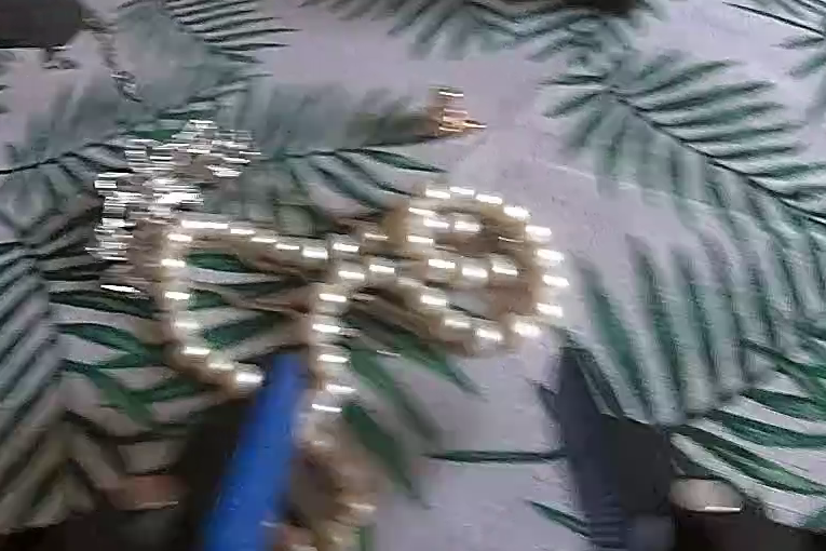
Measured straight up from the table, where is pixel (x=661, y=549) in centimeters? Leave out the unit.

5.0

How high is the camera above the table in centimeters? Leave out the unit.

13.1

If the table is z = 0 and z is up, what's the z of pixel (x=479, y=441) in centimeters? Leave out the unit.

0.0

